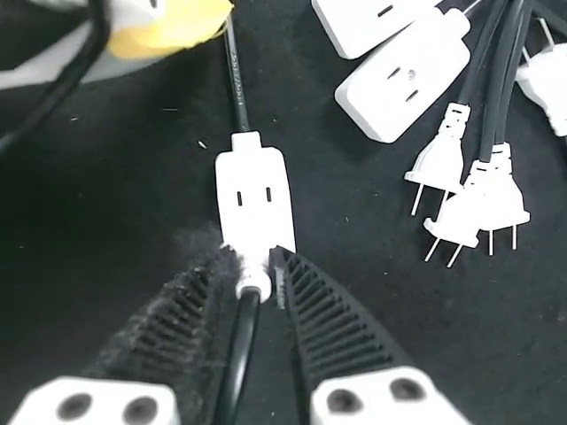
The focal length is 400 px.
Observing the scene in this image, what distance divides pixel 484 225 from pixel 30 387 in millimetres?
221

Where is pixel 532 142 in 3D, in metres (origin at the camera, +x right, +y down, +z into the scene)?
(0.120, -0.031, 0.191)

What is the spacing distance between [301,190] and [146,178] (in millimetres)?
67

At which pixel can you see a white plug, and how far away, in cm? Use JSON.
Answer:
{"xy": [252, 282], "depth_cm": 13.1}

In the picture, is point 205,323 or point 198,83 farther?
point 198,83

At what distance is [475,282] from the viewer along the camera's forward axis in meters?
0.20

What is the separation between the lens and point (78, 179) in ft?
0.55

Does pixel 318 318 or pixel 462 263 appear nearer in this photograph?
pixel 318 318

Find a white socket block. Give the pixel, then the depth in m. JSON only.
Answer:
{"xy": [252, 190], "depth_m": 0.160}

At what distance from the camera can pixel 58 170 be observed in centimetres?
16.6

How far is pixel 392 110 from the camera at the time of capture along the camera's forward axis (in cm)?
15.9

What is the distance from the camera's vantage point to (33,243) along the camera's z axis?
171 millimetres

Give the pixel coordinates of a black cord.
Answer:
[232, 81]

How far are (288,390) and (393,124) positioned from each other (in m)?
0.14

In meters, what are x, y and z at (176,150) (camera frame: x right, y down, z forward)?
(-0.043, -0.024, 0.170)

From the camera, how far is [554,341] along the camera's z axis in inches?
8.63

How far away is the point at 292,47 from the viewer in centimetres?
16.7

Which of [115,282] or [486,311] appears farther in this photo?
[486,311]

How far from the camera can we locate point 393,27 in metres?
0.15

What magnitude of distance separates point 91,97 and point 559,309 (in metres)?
0.25
